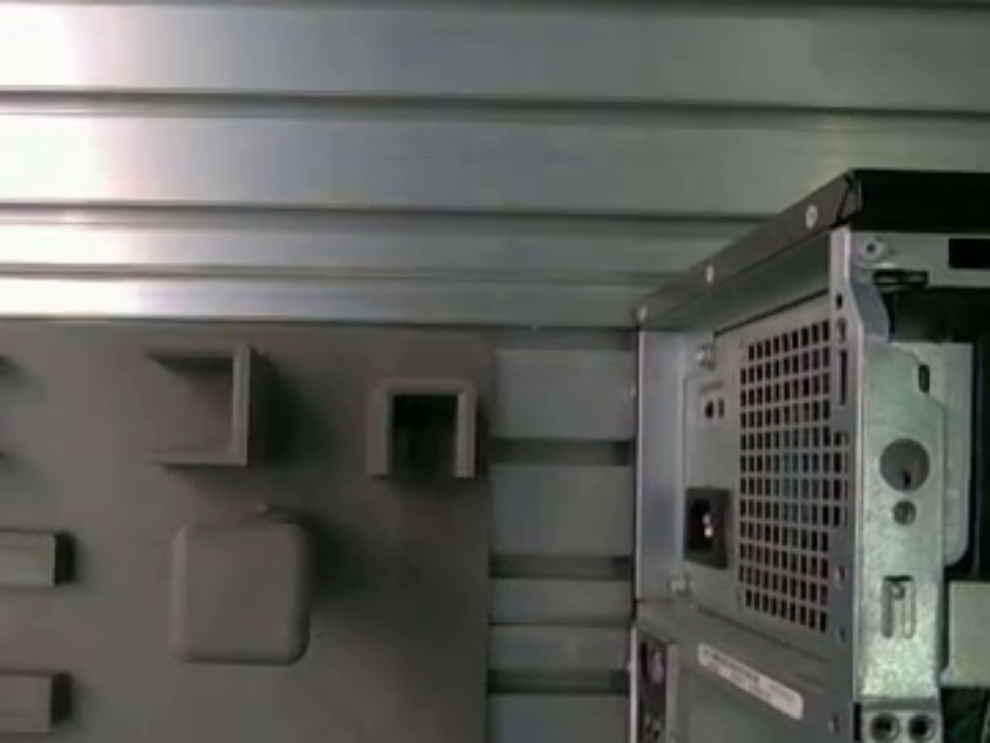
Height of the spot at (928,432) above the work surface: 169 mm
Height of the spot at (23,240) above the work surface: 0 mm
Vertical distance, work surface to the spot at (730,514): 56 mm
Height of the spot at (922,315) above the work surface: 168 mm
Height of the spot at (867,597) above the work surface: 169 mm
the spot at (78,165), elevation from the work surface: 0 mm
